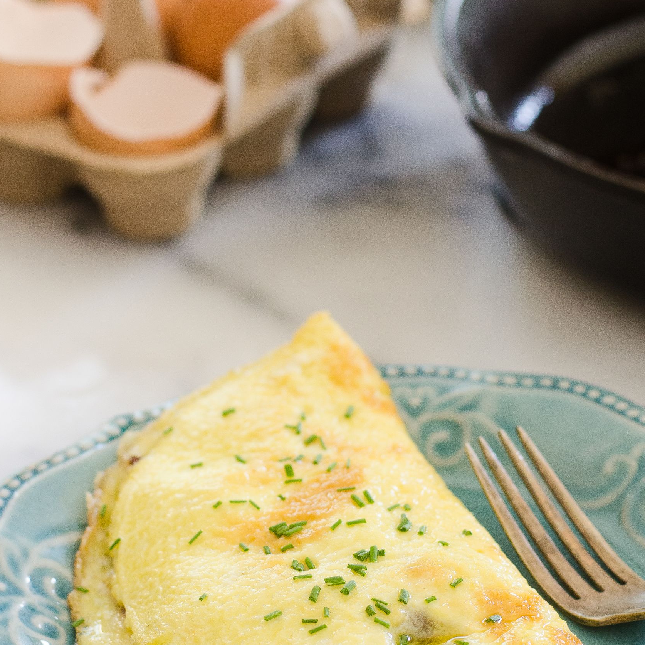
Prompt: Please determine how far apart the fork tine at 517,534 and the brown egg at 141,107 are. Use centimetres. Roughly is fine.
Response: approximately 22 centimetres

